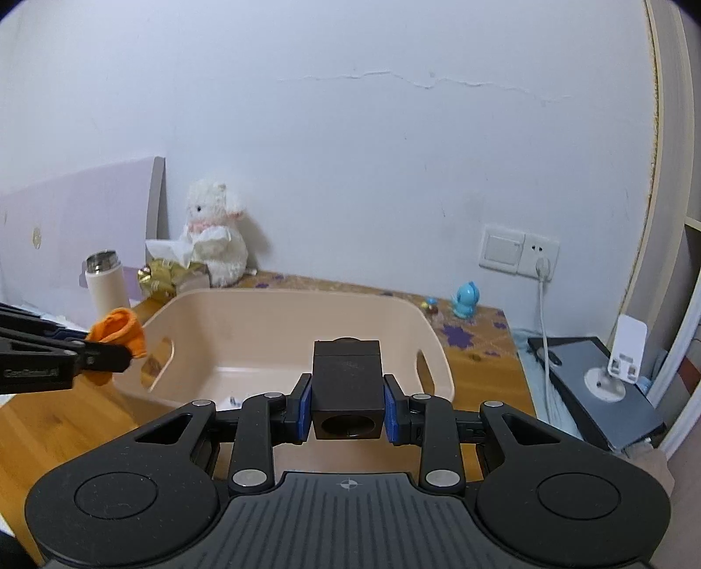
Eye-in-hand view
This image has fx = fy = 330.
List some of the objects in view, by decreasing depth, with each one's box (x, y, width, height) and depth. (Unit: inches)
1. white teddy bear: [180, 180, 68, 107], 24.3 in
2. blue toy figurine: [452, 281, 28, 38], 23.6 in
3. white wall socket: [516, 234, 43, 47], 23.2 in
4. white charging cable: [536, 257, 23, 168], 22.8 in
5. beige plastic basket: [113, 289, 341, 188], 16.3 in
6. white thermos bottle: [85, 250, 45, 69], 14.8 in

